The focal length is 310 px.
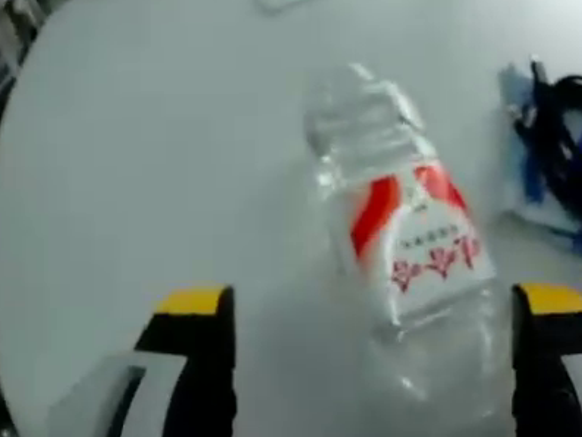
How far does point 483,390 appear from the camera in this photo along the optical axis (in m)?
0.112

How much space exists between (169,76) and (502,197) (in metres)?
0.266

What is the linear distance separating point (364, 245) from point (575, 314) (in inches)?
2.91

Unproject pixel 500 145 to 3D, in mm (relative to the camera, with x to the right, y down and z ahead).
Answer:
(123, -40, 150)

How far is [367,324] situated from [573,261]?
11.7 centimetres

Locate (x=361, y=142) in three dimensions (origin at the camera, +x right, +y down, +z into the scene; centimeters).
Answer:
(2.7, -2.9, 11.5)

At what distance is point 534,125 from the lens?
118 mm

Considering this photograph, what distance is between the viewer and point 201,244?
0.172 m

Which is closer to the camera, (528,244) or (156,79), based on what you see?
(528,244)

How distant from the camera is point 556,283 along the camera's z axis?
11.6cm

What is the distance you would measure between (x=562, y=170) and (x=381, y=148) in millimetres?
104

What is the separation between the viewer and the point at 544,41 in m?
0.169

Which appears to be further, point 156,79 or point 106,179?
point 156,79

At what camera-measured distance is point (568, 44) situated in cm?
16.2

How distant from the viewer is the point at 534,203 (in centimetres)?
12.0

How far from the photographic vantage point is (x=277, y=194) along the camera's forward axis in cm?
17.3

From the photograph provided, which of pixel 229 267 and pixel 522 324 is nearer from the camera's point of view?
pixel 522 324

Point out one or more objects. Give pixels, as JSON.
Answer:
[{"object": "clear bottle", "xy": [409, 255]}, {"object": "black cable", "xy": [576, 159]}]
